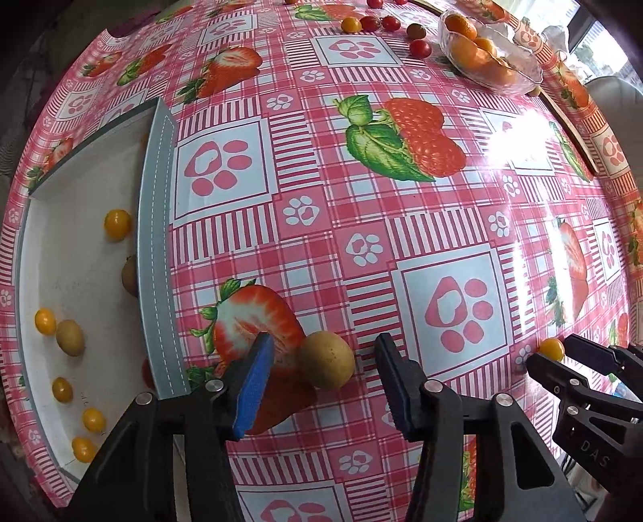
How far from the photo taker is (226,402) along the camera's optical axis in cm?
7.0

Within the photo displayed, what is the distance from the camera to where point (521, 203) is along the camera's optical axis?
0.448ft

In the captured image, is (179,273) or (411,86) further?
(411,86)

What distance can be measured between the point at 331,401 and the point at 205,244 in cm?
11.2

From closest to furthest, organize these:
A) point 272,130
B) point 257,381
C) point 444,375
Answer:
point 257,381 → point 444,375 → point 272,130

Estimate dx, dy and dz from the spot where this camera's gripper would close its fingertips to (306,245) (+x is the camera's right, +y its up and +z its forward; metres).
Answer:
(-0.009, 0.050, 0.000)

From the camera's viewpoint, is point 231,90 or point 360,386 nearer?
point 360,386

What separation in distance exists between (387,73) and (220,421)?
249 mm

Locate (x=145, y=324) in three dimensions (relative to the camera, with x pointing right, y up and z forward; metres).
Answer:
(-0.082, -0.023, 0.091)

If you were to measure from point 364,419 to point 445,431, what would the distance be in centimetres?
7.5

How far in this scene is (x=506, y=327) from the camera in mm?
124

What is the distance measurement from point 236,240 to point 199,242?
24 millimetres

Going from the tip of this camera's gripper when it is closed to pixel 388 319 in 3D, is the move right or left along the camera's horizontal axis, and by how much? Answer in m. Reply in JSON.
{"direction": "right", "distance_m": 0.034}

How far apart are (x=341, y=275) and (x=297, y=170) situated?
0.068m

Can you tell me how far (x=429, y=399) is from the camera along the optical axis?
6.8cm

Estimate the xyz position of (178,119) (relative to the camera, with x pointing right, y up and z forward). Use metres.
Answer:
(-0.119, 0.127, 0.148)

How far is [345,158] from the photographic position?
139 millimetres

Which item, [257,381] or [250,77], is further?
[250,77]

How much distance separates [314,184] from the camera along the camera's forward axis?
0.136 meters

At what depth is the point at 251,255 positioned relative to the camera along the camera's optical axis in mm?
130

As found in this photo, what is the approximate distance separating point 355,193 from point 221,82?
0.521 ft

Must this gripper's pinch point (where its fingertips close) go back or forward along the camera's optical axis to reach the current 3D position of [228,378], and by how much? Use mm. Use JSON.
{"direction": "back", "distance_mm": 50}

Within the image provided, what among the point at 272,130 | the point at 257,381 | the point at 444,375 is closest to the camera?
the point at 257,381

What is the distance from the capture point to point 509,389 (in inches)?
4.63

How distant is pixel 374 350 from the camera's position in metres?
0.120

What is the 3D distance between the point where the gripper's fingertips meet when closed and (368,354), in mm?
26

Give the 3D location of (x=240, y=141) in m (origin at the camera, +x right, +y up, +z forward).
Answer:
(-0.056, 0.088, 0.141)
